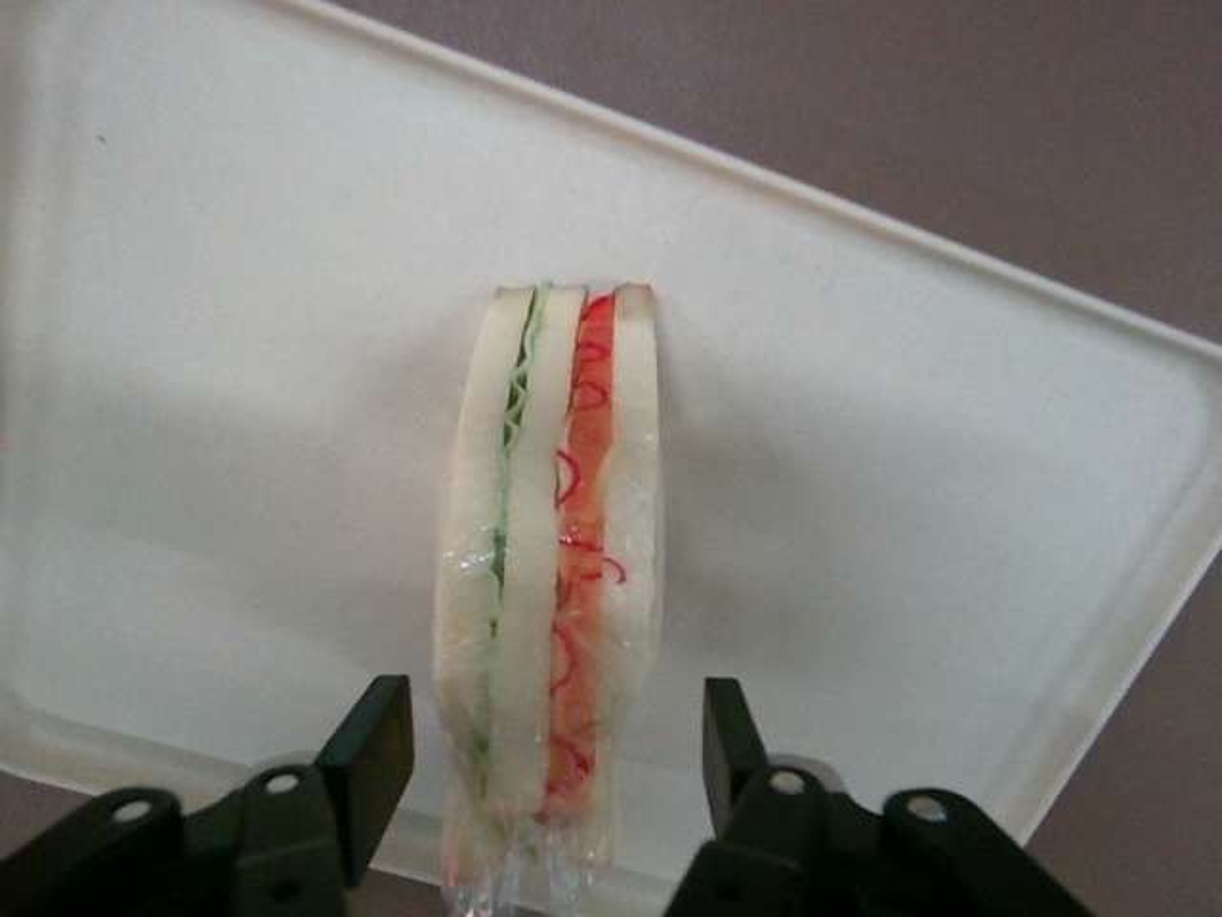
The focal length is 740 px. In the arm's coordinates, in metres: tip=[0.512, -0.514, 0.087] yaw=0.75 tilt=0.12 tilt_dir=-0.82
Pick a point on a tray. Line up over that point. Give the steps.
Tray: pixel (944, 469)
Spot straight below the gripper: (561, 705)
Error right in the picture ≈ 0.115 m
Error up in the picture ≈ 0.030 m
Picture right, in the arm's axes = (cos(yaw), sin(yaw)) = (cos(0.75), sin(0.75)) = (0.732, 0.682)
Picture up, in the arm's axes = (-sin(yaw), cos(yaw)) = (-0.682, 0.732)
Move = error right · picture right + error up · picture up = 0.115 · (0.732, 0.682) + 0.030 · (-0.682, 0.732) = (0.064, 0.100) m
Target = tip + move = (0.512, -0.514) + (0.064, 0.100) = (0.576, -0.414) m
Distance to move = √(0.064² + 0.100²) = 0.119 m
Already lined up (within 0.02 m)? 0.119 ≥ 0.02, so no
